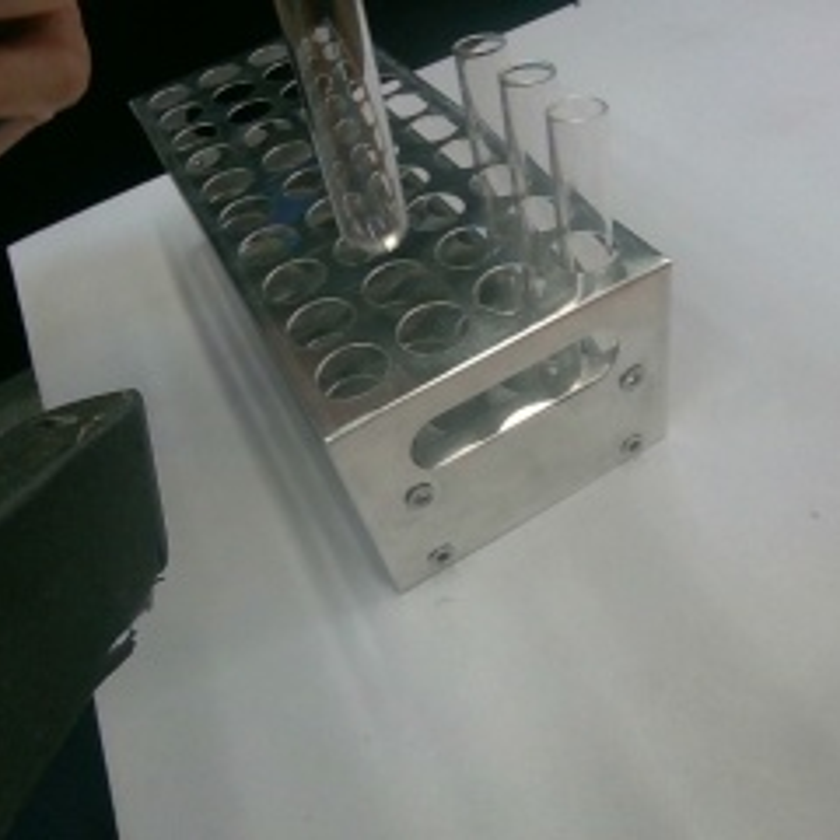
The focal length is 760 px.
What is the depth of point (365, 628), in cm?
22.7
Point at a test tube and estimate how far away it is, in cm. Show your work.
Location: (579, 113)
Endpoints: (576, 95), (591, 273)
Size in pixels = √((591 − 576)² + (273 − 95)²) = 179 px
Physical size ≈ 4.4 cm
Distance = focal length × physical size / size in pixels = 760 × 4.4 / 179 = 18.7 cm
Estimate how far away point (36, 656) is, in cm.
6.5
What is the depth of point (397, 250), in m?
0.219
